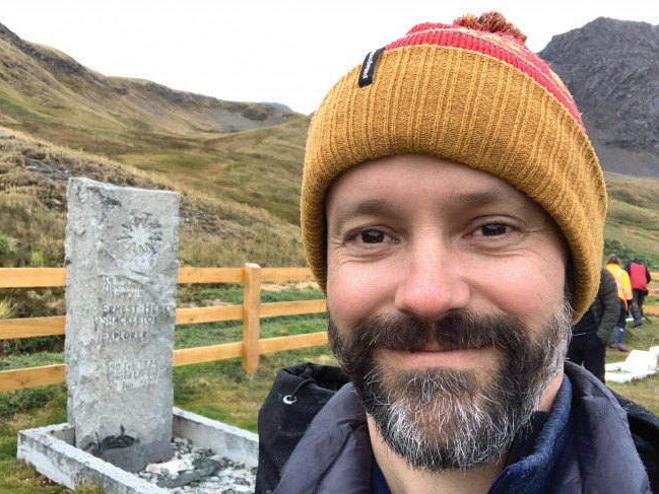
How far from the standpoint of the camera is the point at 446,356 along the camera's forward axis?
4.10ft

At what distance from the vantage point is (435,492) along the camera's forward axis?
1332 millimetres

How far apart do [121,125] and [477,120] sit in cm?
7884

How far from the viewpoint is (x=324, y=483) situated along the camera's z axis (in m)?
1.40

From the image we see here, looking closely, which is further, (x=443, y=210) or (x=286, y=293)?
(x=286, y=293)

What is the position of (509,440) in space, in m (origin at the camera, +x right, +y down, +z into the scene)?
(0.39, 0.42, 1.25)

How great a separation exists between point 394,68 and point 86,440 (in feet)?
14.2

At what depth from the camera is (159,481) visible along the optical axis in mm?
4591

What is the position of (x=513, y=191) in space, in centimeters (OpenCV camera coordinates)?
(42, -13, 135)

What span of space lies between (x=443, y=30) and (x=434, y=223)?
1.76 ft

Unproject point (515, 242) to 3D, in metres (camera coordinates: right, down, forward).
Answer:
(0.42, -0.01, 1.32)

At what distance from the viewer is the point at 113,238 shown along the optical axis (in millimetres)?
4773

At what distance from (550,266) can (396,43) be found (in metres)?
0.68

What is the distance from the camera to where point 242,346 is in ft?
23.3

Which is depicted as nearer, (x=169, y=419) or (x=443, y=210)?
(x=443, y=210)

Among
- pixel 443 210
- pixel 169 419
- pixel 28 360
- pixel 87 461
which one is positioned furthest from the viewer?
pixel 28 360

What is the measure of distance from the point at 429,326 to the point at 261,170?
4632cm

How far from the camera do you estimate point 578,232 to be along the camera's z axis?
1.40 meters

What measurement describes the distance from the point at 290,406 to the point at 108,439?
3.54 meters

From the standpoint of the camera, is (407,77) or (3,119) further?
(3,119)

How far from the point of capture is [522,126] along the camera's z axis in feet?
4.45

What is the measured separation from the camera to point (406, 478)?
4.55 ft

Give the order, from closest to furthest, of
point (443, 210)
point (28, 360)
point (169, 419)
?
point (443, 210)
point (169, 419)
point (28, 360)
